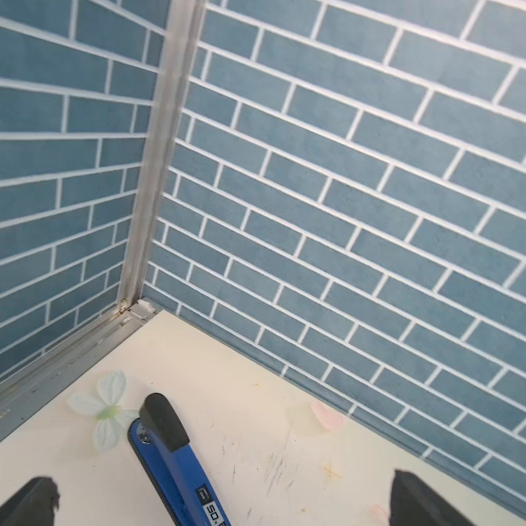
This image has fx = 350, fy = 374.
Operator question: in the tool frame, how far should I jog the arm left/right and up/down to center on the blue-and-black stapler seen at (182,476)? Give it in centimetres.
Shift 3.7 cm to the left and 21.7 cm down.

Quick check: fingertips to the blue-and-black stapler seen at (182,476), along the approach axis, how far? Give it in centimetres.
Close to 15.6 cm.

